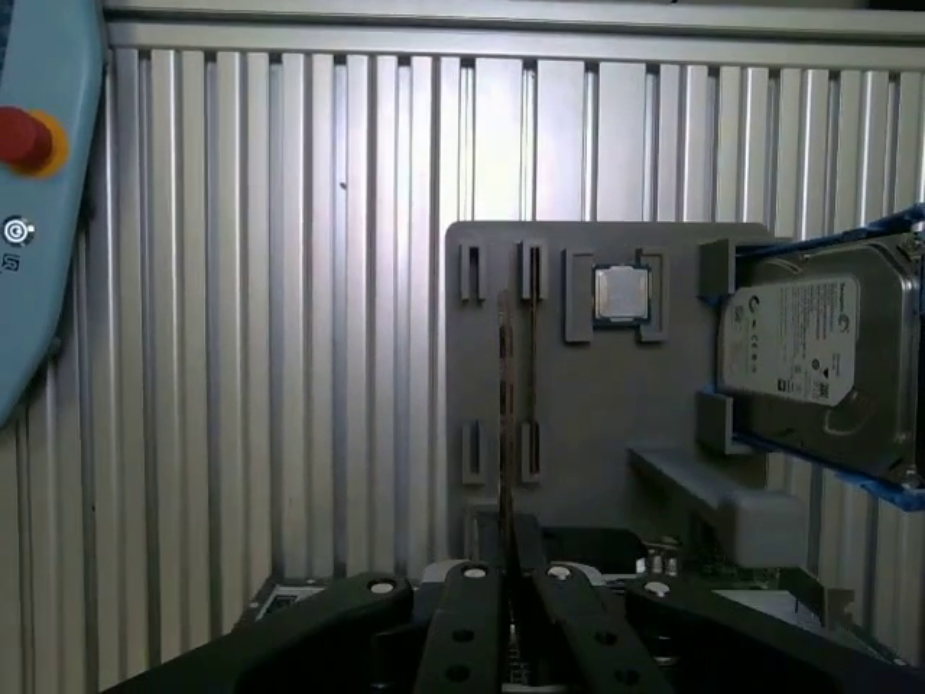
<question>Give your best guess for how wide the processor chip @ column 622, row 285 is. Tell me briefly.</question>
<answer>Something like 0.03 meters.</answer>
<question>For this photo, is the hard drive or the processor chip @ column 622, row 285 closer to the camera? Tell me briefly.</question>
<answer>The hard drive is closer to the camera.</answer>
